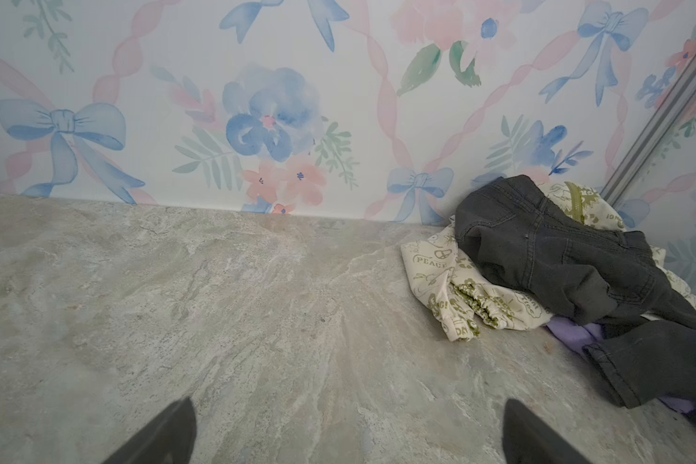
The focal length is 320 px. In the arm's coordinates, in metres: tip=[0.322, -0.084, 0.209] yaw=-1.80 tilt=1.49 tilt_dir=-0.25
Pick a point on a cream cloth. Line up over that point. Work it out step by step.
Cream cloth: pixel (439, 278)
Where the gripper would land: below the image
Offset right in the image ≈ 0.164 m
Offset up in the image ≈ 0.275 m
Image right, in the arm's axes = (cos(yaw), sin(yaw)) = (cos(-1.80), sin(-1.80)) = (-0.227, -0.974)
Image up, in the arm's axes = (-sin(yaw), cos(yaw)) = (0.974, -0.227)
Move = offset right × image right + offset up × image up = 0.164 × (-0.227, -0.974) + 0.275 × (0.974, -0.227) = (0.231, -0.222) m
Goal = tip + move = (0.322, -0.084) + (0.231, -0.222) = (0.553, -0.306) m
Distance to move = √(0.231² + (-0.222)²) = 0.320 m
Lined up to begin with (within 0.02 m)? 0.320 ≥ 0.02, so no
